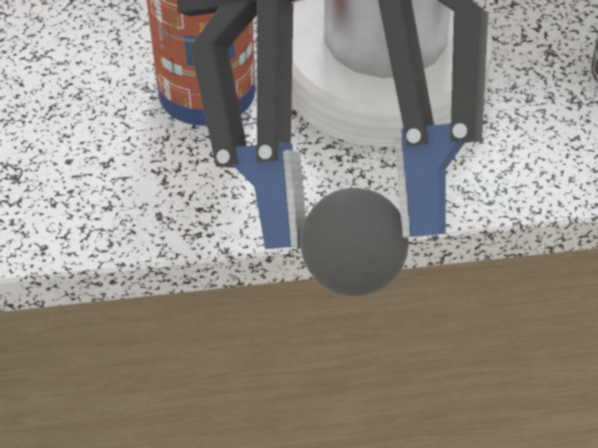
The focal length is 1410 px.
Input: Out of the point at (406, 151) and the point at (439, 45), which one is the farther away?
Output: Between the point at (406, 151) and the point at (439, 45), the one lying at greater depth is the point at (439, 45).
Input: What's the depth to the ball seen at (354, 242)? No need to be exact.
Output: In camera coordinates, the ball seen at (354, 242) has a depth of 450 millimeters.
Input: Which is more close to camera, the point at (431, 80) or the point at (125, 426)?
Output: Of the point at (431, 80) and the point at (125, 426), the camera is closer to the point at (431, 80).
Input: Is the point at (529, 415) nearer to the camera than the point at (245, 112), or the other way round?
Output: Between the point at (529, 415) and the point at (245, 112), the nearer to the camera turns out to be the point at (245, 112).
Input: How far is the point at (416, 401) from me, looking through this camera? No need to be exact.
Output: In this image, the depth of the point at (416, 401) is roughly 1798 millimeters.
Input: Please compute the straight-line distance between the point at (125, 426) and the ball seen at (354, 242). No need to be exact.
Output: The straight-line distance between the point at (125, 426) and the ball seen at (354, 242) is 1372 millimeters.
